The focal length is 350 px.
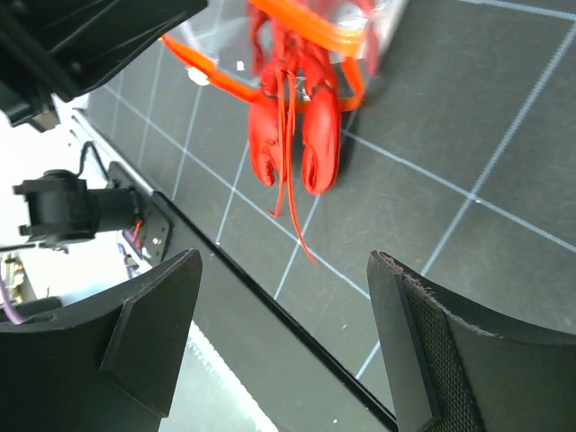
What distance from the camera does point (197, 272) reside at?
14.2cm

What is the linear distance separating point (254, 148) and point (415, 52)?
0.147 metres

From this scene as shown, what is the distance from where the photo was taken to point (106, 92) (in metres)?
0.577

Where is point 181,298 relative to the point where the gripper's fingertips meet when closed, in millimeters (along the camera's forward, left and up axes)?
(-28, 35, -11)

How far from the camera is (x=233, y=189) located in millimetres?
386

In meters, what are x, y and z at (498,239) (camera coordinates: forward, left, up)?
(0.220, -0.132, -0.015)

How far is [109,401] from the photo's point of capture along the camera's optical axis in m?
0.075

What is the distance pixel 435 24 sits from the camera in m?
0.234

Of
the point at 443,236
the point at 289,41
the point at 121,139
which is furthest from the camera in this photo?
the point at 121,139

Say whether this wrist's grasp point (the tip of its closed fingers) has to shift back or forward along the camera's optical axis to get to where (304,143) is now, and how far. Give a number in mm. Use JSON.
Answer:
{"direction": "forward", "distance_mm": 134}

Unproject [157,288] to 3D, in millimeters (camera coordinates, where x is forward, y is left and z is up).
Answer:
(99, 37, -21)

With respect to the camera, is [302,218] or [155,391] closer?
[155,391]

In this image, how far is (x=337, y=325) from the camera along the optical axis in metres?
0.308

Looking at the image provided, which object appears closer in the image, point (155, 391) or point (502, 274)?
point (155, 391)

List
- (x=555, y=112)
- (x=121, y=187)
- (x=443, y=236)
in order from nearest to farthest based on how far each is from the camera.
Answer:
(x=555, y=112), (x=443, y=236), (x=121, y=187)

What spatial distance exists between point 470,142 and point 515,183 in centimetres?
3.7

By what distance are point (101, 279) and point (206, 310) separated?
0.328 meters

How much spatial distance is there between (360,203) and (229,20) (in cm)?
23.0

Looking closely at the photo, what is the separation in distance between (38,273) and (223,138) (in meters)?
0.864

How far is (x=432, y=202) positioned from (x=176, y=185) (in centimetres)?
32.8

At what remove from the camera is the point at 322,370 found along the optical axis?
1.053 ft

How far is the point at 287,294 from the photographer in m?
0.345

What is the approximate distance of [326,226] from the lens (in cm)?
30.8

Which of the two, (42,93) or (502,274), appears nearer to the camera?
(42,93)

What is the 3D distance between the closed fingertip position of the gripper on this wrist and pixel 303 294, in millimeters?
192

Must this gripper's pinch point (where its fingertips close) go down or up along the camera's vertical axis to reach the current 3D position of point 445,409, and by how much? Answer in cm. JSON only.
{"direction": "down", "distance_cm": 2.5}

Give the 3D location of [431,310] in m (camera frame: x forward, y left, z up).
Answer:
(0.083, -0.034, -0.022)
